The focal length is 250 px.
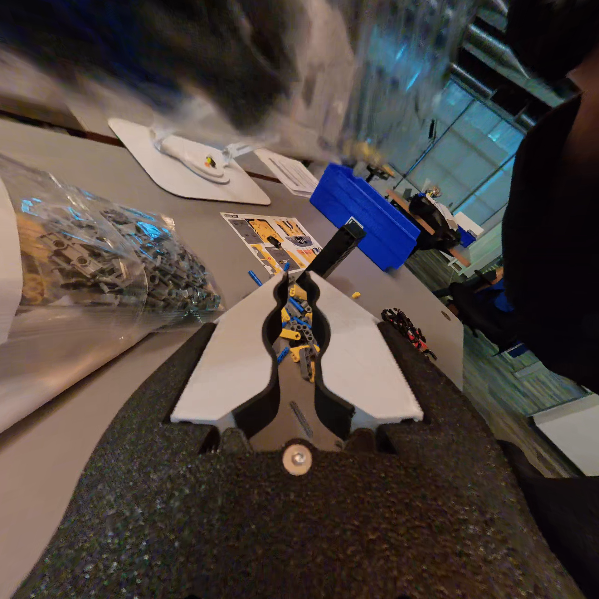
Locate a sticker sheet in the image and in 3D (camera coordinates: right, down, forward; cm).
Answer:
[259,236], at (-6.2, -9.7, 38.6)

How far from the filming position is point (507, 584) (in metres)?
0.038

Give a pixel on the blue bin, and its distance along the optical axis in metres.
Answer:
[363, 214], 0.596 metres

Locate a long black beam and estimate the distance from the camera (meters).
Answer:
[337, 249], 0.318 meters

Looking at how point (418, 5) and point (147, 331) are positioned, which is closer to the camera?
point (418, 5)

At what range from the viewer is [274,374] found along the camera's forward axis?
2.94 inches

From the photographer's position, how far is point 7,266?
0.105 meters

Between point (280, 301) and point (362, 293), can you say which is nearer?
point (280, 301)

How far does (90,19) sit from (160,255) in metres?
0.158

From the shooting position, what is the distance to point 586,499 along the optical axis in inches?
9.43

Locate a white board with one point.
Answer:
[192,177]

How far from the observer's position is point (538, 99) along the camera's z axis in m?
4.353

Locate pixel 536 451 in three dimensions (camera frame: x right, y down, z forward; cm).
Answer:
(207.6, 133.5, 220.2)

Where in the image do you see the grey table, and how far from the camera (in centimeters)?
(194,226), 30.9 centimeters

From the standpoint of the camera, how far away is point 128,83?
61 millimetres

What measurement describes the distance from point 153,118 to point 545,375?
5.423m

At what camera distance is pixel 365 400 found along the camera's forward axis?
0.068 meters

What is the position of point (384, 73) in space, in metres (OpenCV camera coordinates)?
(0.029, -0.077, 0.086)

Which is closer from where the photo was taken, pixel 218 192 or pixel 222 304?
pixel 222 304

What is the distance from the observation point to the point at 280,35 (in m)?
0.065

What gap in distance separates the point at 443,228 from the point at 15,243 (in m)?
1.871

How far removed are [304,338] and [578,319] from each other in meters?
0.226
